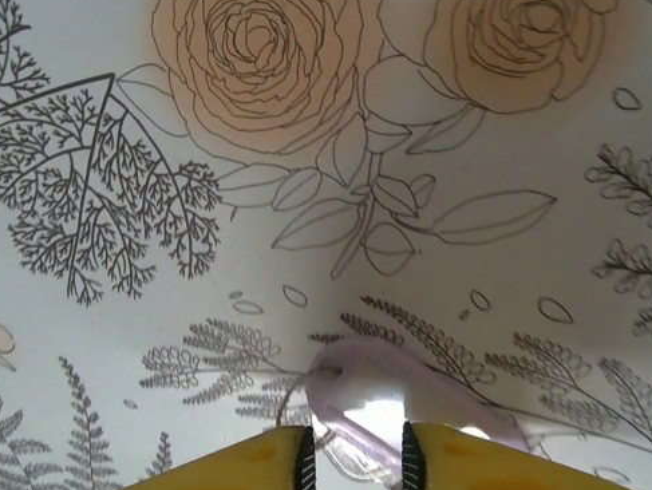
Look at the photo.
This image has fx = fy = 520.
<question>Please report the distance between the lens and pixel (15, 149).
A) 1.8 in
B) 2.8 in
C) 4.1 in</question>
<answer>C)</answer>
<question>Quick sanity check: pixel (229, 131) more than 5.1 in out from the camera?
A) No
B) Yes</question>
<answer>A)</answer>
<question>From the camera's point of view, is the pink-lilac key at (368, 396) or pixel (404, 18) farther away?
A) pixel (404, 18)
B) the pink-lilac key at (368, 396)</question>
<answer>B)</answer>
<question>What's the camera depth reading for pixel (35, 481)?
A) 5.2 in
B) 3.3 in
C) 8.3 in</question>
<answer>A)</answer>
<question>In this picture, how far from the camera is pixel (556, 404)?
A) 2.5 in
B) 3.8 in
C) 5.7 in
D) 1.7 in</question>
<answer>B)</answer>
